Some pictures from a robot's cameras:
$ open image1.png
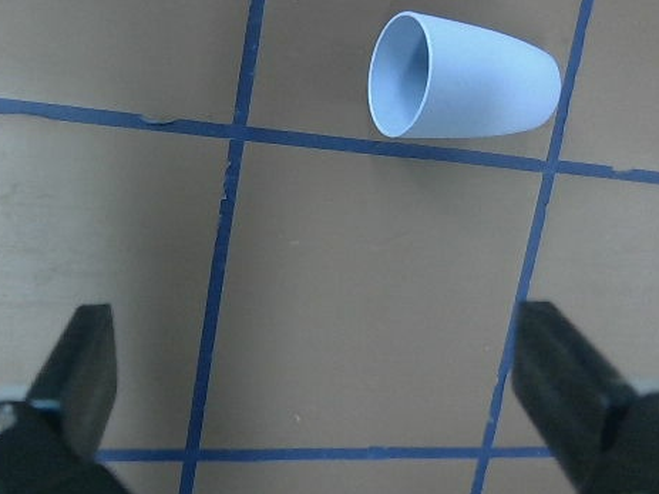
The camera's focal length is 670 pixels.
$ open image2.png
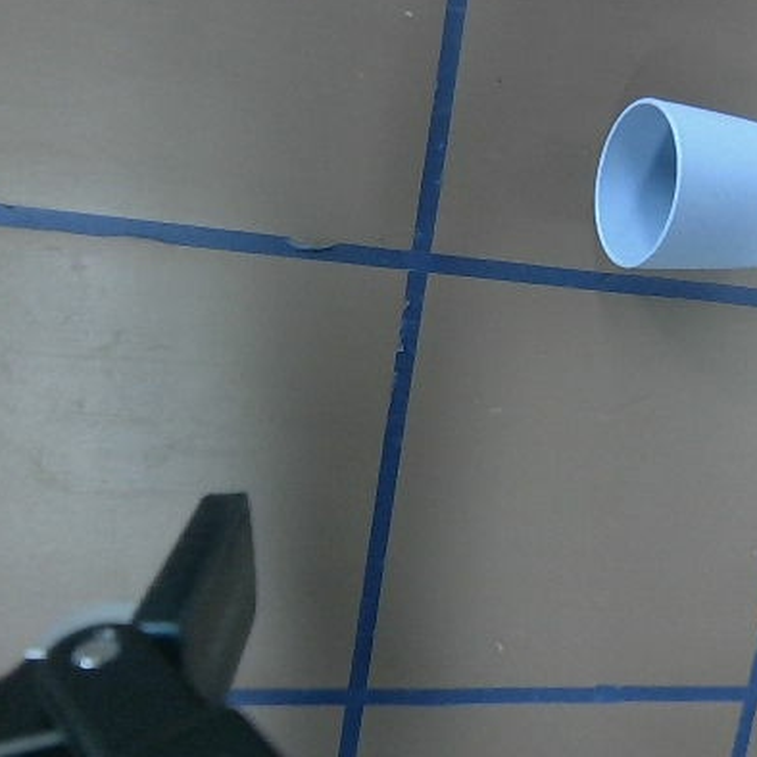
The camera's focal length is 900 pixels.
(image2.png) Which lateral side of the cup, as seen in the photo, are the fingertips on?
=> left
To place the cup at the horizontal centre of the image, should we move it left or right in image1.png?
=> left
